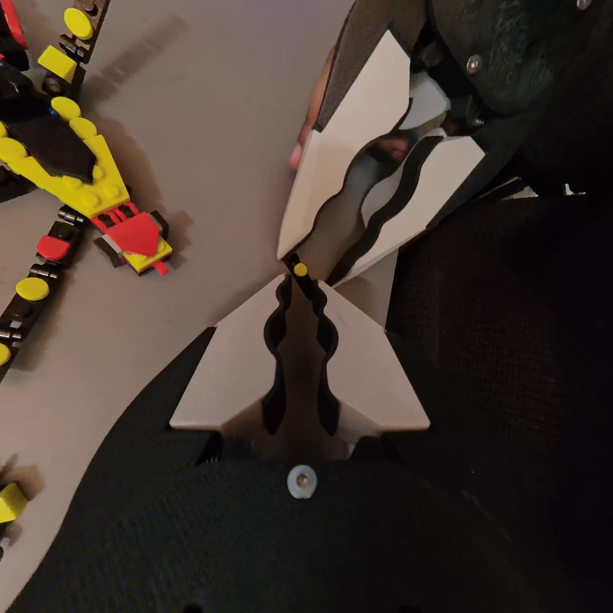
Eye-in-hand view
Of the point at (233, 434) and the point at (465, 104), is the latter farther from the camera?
Yes.
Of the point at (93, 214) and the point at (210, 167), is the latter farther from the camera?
Yes.
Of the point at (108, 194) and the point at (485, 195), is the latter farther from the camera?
Yes.
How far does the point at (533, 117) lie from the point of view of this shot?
4.6in.
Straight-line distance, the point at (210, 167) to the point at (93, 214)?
2.6in.
